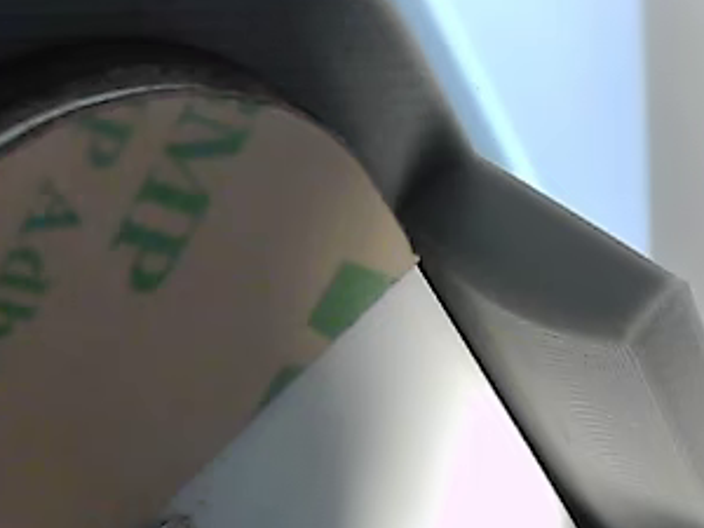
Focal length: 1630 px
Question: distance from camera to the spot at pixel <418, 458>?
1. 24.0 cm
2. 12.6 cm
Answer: 2. 12.6 cm

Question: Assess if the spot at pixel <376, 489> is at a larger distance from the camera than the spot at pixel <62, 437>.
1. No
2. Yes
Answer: 2. Yes

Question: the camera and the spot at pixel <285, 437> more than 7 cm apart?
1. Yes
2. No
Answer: 1. Yes

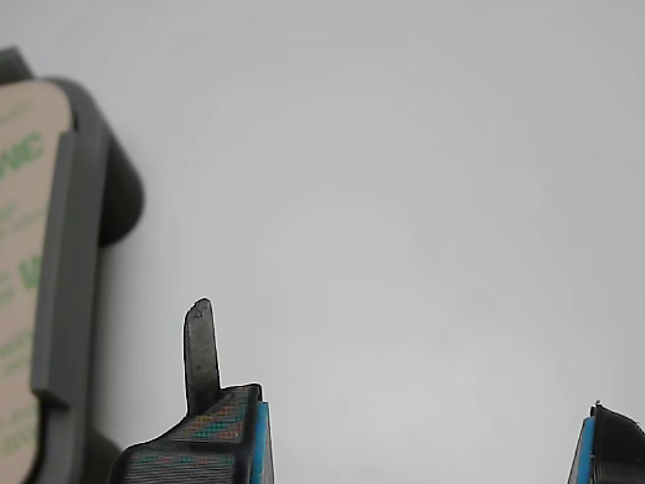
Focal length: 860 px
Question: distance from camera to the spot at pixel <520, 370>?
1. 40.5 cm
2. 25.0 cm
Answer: 2. 25.0 cm

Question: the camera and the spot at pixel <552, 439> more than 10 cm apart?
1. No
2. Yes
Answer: 2. Yes

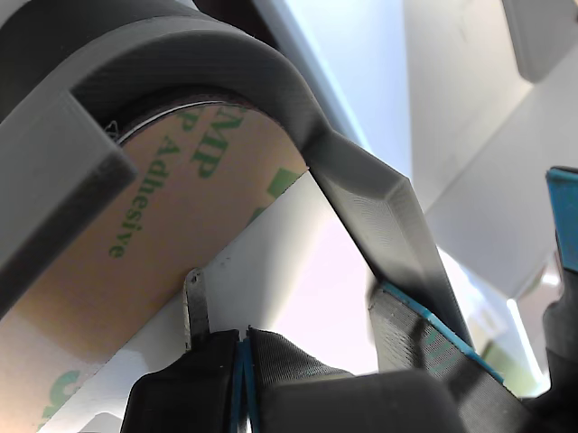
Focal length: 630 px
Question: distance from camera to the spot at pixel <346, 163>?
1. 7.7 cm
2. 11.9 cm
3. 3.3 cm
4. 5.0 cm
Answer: 2. 11.9 cm

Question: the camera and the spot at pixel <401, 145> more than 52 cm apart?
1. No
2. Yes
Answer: 1. No

